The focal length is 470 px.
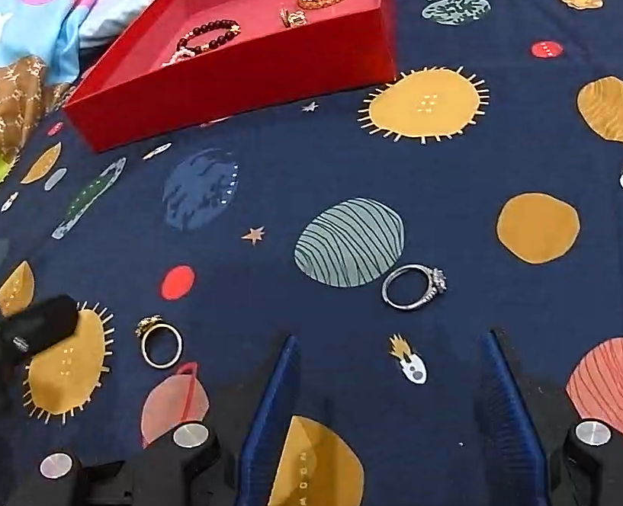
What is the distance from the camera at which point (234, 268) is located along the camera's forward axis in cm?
22.0

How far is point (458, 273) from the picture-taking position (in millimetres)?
176

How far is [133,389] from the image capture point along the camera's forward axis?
0.198 m

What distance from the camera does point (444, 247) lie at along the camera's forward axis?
0.186 metres

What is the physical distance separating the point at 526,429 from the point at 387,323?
0.335ft

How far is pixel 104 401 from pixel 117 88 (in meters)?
0.200

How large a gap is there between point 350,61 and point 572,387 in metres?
0.208

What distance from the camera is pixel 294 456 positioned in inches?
6.15

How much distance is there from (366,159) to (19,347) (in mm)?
178

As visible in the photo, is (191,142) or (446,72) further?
(191,142)

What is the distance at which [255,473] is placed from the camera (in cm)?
7.8

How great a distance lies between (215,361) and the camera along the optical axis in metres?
0.192

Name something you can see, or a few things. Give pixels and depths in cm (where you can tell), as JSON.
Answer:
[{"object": "shallow red cardboard tray", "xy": [251, 75], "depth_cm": 27.1}, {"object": "clear stone setting", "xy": [438, 280]}, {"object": "pale charm", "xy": [183, 54]}]

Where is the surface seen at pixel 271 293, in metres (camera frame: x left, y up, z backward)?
(0.017, -0.017, -0.204)

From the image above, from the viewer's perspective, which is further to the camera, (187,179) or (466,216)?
(187,179)

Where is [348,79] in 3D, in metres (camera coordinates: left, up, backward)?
(-0.020, 0.102, -0.267)

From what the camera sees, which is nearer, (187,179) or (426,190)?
(426,190)

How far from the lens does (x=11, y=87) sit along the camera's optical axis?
0.452 m
